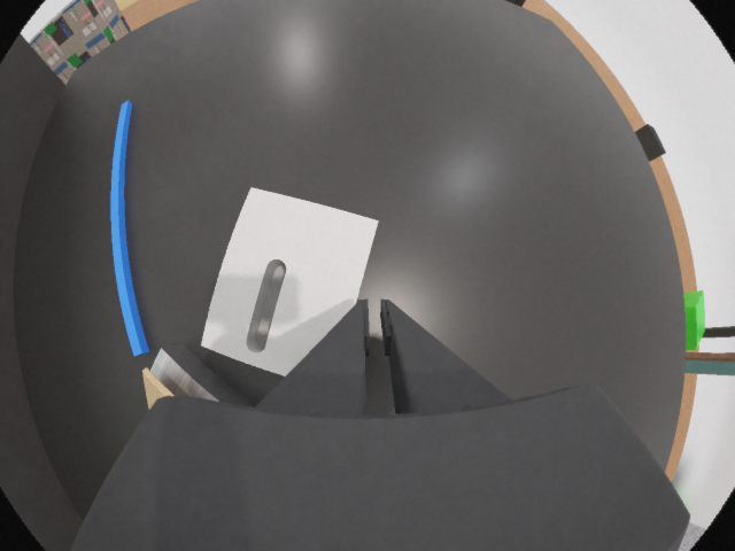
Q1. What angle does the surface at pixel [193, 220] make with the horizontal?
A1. approximately 0 deg

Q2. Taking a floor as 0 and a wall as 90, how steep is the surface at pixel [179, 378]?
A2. approximately 1 deg

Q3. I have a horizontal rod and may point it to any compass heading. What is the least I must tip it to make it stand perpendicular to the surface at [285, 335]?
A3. approximately 90 deg

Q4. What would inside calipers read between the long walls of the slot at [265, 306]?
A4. approximately 1.3 cm

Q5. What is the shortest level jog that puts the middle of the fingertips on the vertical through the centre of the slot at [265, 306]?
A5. approximately 6.3 cm

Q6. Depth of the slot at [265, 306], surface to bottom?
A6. approximately 2.3 cm

